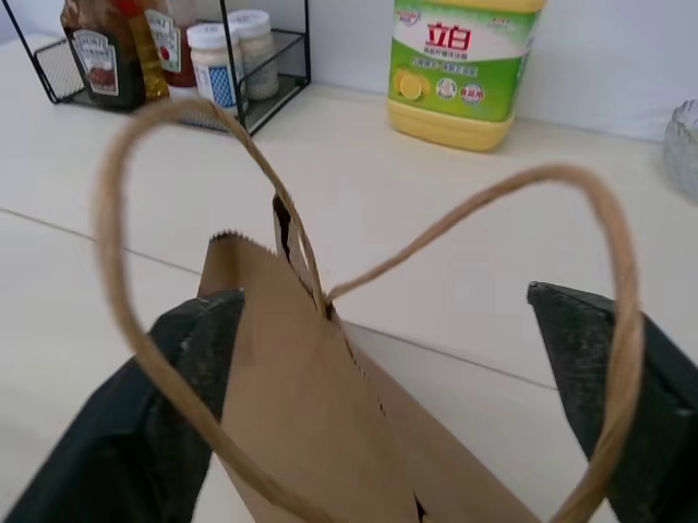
Q: Tell me the distance from the camera to the spot at (272,28).
A: 617 mm
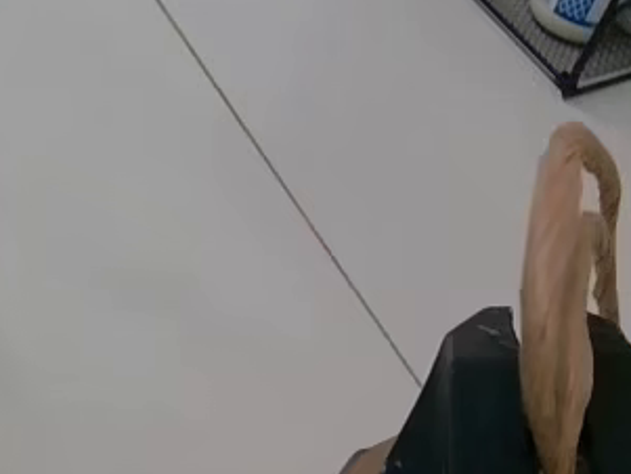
Q: Tell me the distance from the camera to the spot at (256,380).
A: 328 mm
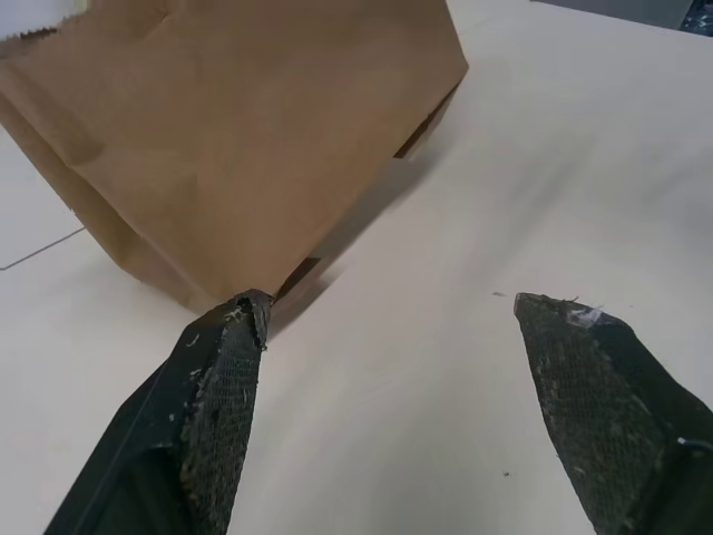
Q: Tell me the distance from the camera to the spot at (205,399).
A: 66 mm
